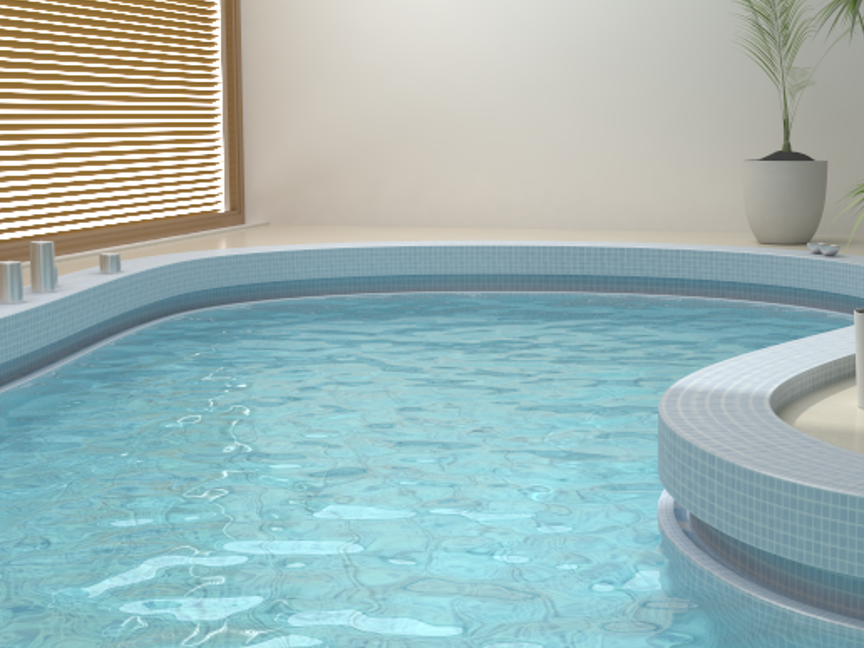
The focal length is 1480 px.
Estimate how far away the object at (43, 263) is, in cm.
749.1
